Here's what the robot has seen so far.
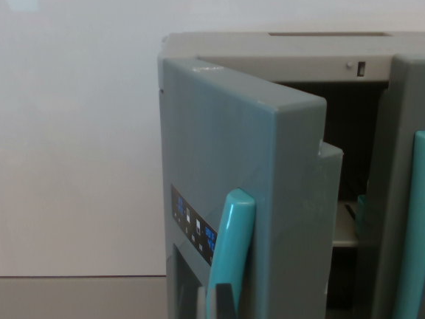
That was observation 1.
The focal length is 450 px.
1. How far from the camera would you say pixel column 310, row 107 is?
22.0cm
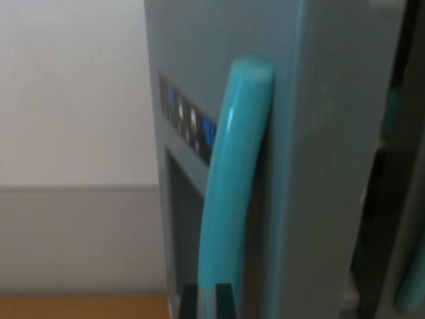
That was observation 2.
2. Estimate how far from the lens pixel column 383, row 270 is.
37.7cm
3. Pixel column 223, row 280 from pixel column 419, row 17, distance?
24.1cm
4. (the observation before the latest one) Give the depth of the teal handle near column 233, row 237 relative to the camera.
23.4cm
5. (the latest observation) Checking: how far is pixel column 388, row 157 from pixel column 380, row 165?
1.3cm
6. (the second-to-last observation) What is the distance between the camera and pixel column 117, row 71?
54.9cm
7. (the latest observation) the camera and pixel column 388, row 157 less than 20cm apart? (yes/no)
no
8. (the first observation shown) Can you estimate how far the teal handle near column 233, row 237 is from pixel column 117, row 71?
37.0cm
